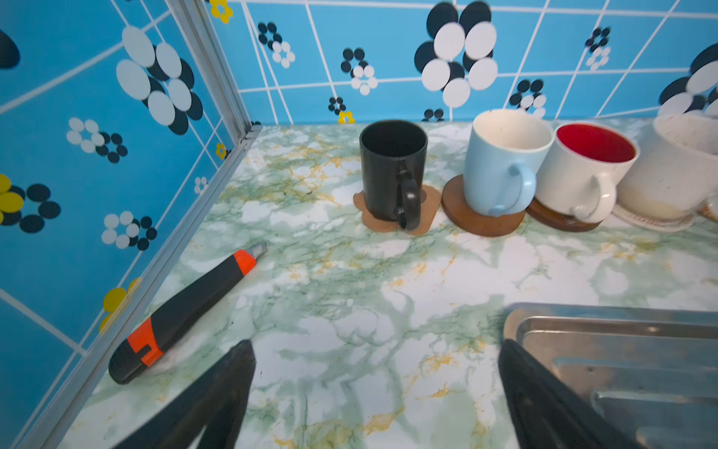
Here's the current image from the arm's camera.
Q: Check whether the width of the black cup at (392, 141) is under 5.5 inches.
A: Yes.
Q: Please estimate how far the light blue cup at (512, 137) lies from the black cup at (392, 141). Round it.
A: 6 inches.
